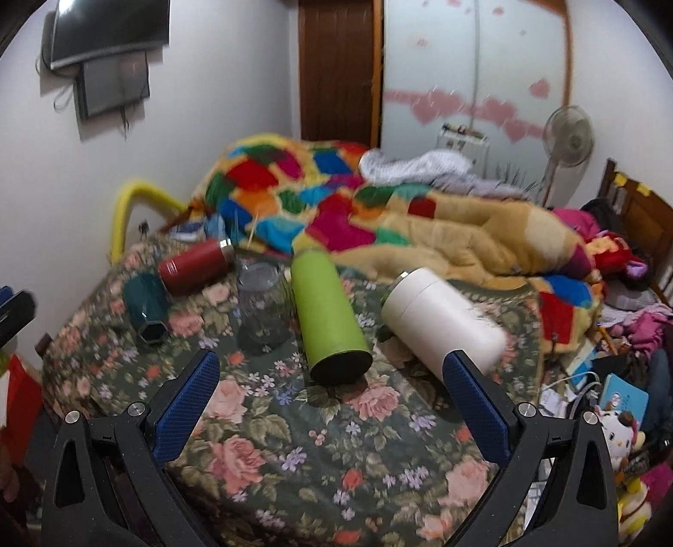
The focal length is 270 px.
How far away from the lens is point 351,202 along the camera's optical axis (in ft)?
2.483

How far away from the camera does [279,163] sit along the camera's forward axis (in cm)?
85.9

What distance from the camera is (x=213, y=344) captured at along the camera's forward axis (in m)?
0.316

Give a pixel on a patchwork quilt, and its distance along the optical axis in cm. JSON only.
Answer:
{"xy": [380, 217], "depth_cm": 71.9}

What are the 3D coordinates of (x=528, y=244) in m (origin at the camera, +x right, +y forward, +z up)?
(0.465, 0.519, 0.072)

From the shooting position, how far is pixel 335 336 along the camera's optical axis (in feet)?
0.837

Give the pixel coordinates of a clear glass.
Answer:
(261, 304)

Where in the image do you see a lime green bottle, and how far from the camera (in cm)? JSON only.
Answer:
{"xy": [330, 314], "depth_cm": 27.9}

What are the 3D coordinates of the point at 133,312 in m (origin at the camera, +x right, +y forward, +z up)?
(-0.277, 0.284, -0.052)

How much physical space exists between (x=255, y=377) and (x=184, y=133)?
1.674m

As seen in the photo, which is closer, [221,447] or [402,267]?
[221,447]

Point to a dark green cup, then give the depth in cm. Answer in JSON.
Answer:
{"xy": [146, 306], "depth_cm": 29.2}

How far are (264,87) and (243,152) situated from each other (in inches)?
67.72

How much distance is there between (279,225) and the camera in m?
0.677

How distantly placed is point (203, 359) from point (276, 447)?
0.621 ft

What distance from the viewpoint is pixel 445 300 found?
0.258 metres

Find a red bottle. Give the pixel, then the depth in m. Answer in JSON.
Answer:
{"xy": [193, 267], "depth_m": 0.372}

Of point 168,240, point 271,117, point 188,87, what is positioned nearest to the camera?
point 168,240

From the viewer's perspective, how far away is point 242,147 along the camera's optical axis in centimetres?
89.2

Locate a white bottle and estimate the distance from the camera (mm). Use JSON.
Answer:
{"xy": [440, 319], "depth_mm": 249}

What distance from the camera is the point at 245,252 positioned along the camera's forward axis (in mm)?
616

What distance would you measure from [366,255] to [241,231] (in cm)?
34.0

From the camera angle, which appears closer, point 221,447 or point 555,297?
point 221,447
